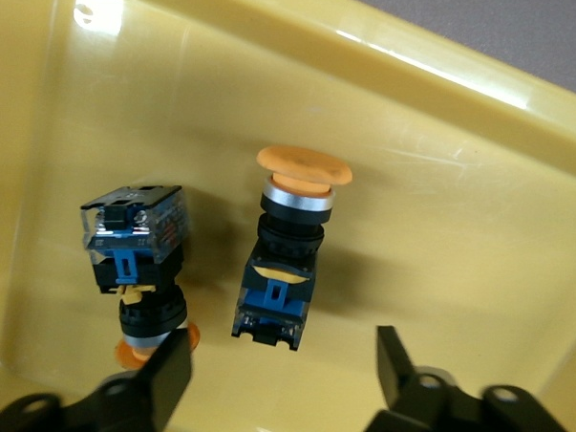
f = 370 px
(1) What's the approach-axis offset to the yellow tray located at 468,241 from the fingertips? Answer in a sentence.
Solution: Along where the gripper points, the separation between its tips and the yellow tray located at 468,241 is 1.3 cm.
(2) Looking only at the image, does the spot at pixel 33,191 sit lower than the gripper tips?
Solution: No.
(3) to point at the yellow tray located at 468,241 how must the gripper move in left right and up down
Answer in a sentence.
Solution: Relative to where the gripper currently aims, the yellow tray located at 468,241 lies 8.6 cm to the right and 4.1 cm up.
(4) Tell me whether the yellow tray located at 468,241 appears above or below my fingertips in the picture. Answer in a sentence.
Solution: The yellow tray located at 468,241 appears above the fingertips in the picture.
